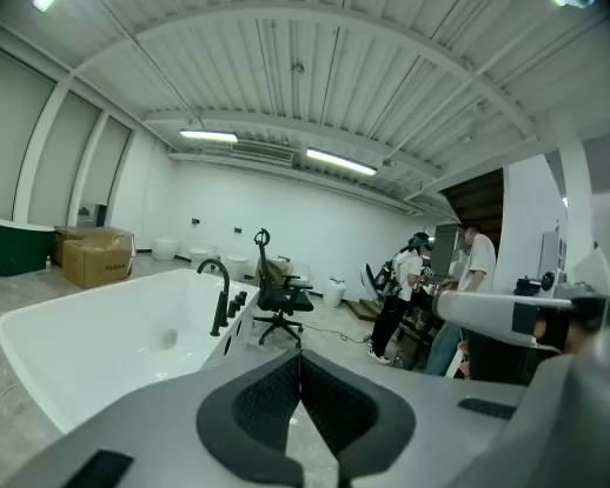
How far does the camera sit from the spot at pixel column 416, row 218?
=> around 4.28 m
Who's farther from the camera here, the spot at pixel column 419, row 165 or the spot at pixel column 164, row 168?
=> the spot at pixel column 164, row 168
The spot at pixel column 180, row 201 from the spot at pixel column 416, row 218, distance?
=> around 6.09 m
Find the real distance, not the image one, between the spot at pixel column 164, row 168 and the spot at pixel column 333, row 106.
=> around 4.14 m
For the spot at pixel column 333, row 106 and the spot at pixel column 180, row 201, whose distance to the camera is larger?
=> the spot at pixel column 180, row 201
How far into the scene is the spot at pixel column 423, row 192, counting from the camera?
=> around 3.37 m
